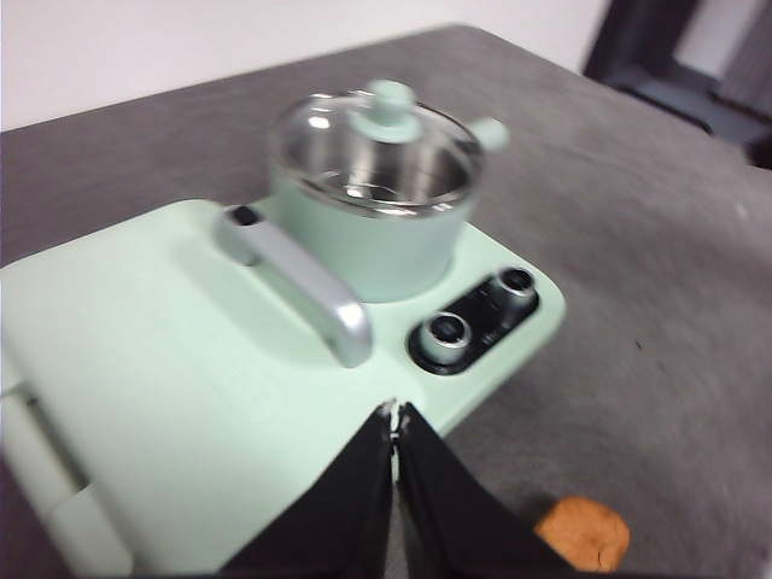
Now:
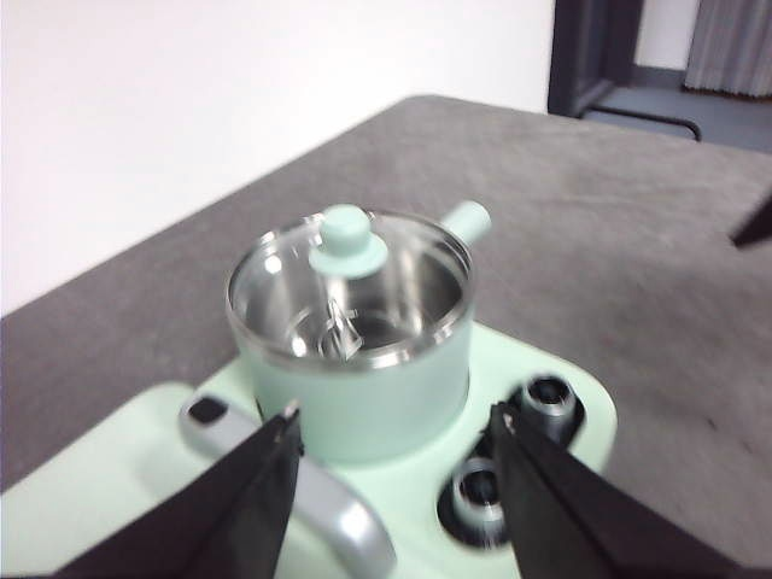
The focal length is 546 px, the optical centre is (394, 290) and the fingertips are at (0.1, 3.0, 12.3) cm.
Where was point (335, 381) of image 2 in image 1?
[353, 216]
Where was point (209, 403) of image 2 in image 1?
[247, 211]
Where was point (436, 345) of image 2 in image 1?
[435, 212]
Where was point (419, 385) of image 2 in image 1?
[414, 242]
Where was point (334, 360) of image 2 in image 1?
[353, 203]
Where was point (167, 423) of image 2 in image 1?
[199, 225]
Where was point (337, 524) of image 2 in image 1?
[335, 310]
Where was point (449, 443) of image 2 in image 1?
[425, 300]
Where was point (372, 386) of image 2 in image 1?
[379, 228]
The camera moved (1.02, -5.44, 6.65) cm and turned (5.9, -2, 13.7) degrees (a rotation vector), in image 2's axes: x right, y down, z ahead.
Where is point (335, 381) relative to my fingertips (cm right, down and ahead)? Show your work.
In image 1: (353, 216)
Lens distortion: small
Corrected for the turn = (353, 216) rotated by (-5.9, 2, -13.7) degrees = (363, 282)
Disparity in y = 282 − 381 = -99 px
Pixels from centre = 282 − 290 = -8 px
Depth = (focal length × move down − pixels from centre × move ahead) ÷ disparity = (546 × (-5.44) − (-8) × 6.65) ÷ (-99) = (-2970.24 − (-53.2)) ÷ (-99) = -2917.04 ÷ (-99) = 29.5 cm
Right of the camera = (x − centre x) × depth ÷ focal length = (335 − 394) × 29.5 ÷ 546 = -3.2 cm
Down from the camera = (y − centre y) × depth ÷ focal length = (381 − 290) × 29.5 ÷ 546 = 4.9 cm
From the fingertips = (right, down, depth) − fingertips = (-3.2, 4.9, 29.5) − (0.1, 3.0, 12.3) = (-3.3, 1.9, 17.2) cm
Between the fingers? no
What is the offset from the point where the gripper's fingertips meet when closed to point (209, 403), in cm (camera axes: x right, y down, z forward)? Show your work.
In image 1: (247, 211)
Lens distortion: small
Corrected for the turn = (247, 211) rotated by (-5.9, 2, -13.7) degrees = (260, 302)
Disparity in y = 302 − 403 = -101 px
Pixels from centre = 302 − 290 = 12 px
Depth = (focal length × move down − pixels from centre × move ahead) ÷ disparity = (546 × (-5.44) − 12 × 6.65) ÷ (-101) = (-2970.24 − 79.8) ÷ (-101) = -3050.04 ÷ (-101) = 30.2 cm
Right of the camera = (x − centre x) × depth ÷ focal length = (209 − 394) × 30.2 ÷ 546 = -10.2 cm
Down from the camera = (y − centre y) × depth ÷ focal length = (403 − 290) × 30.2 ÷ 546 = 6.3 cm
From the fingertips = (right, down, depth) − fingertips = (-10.2, 6.3, 30.2) − (0.1, 3.0, 12.3) = (-10.3, 3.3, 17.9) cm
Between the fingers? no
